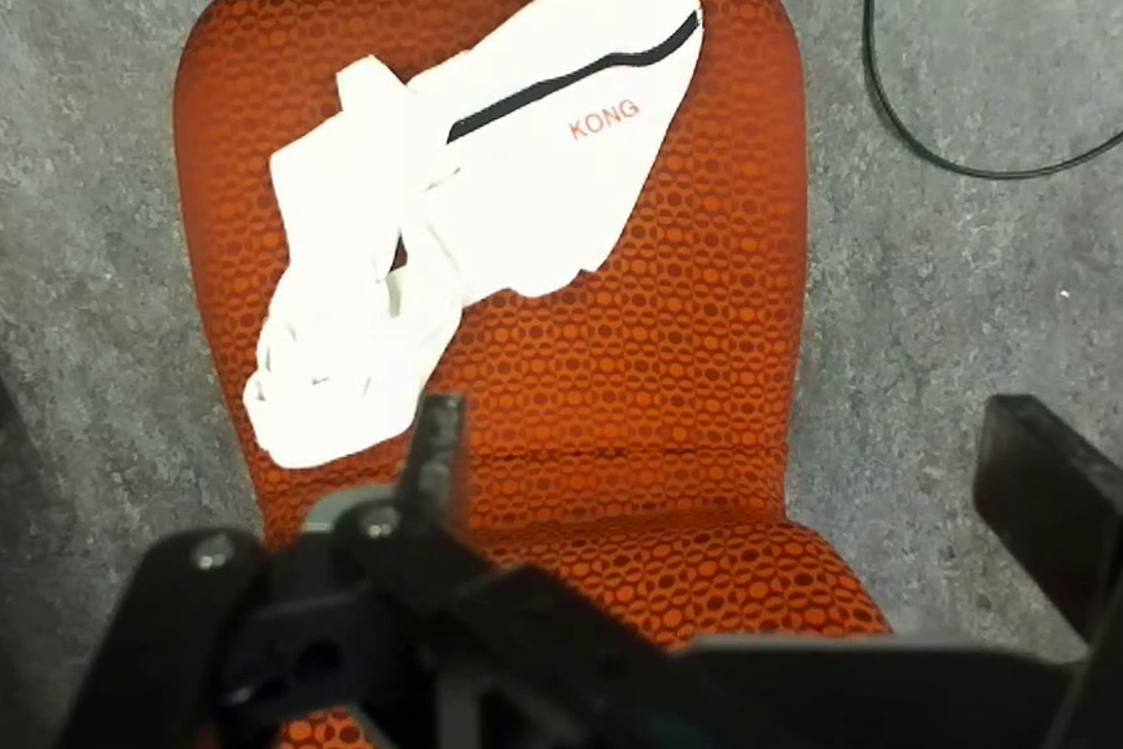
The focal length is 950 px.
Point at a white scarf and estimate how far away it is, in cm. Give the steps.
Pixel: (494, 192)
Opposite edges: (352, 63), (546, 295)
Size in pixels = √((546 − 352)² + (295 − 63)²) = 302 px
Actual size ≈ 23.6 cm
Depth = focal length × actual size ÷ size in pixels = 950 × 23.6 ÷ 302 = 74.2 cm
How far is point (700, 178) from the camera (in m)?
0.743
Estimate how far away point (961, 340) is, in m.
1.307
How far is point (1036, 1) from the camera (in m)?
1.162
